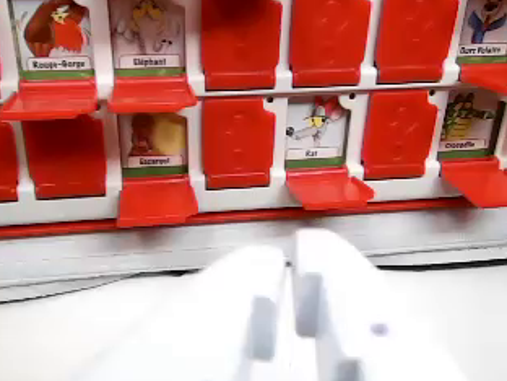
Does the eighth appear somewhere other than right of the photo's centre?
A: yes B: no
B: no
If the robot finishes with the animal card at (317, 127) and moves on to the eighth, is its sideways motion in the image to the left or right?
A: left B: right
B: right
